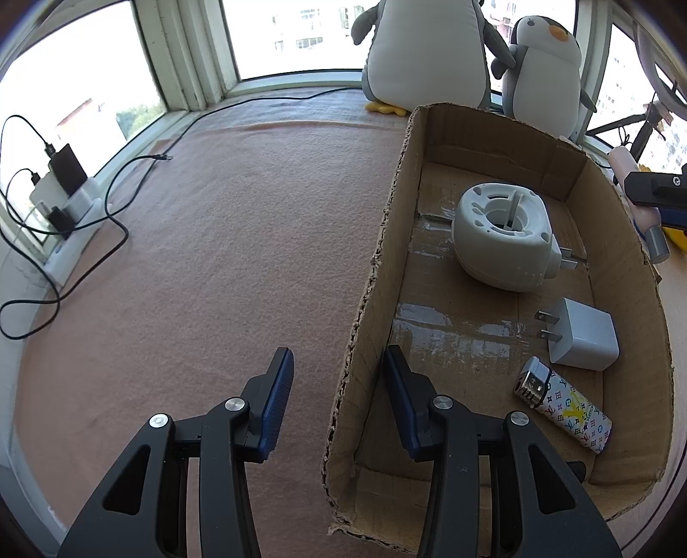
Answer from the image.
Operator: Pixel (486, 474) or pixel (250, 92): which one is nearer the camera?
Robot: pixel (486, 474)
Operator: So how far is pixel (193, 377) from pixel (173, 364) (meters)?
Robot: 0.019 meters
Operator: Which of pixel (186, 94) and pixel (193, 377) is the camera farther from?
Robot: pixel (186, 94)
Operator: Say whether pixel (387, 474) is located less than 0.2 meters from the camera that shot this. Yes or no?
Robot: yes
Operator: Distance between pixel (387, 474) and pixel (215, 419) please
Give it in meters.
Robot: 0.081 meters
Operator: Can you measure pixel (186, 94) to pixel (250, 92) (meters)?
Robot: 0.135 meters
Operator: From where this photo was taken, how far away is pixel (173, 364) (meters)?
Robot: 0.136 meters
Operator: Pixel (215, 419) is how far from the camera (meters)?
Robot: 0.068 meters
